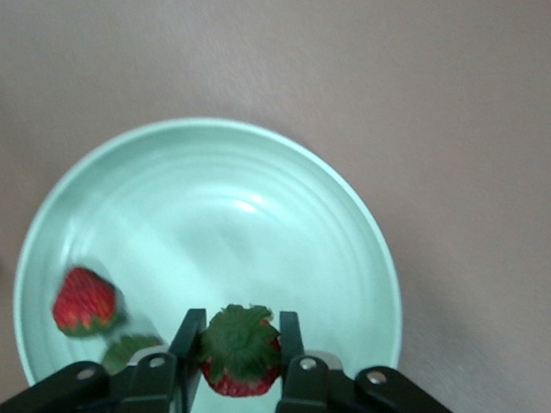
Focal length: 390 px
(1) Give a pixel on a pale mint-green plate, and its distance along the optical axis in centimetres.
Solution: (233, 195), 21.6 cm
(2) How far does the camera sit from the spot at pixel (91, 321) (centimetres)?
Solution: 20.4
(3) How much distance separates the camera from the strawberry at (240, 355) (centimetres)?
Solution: 13.0
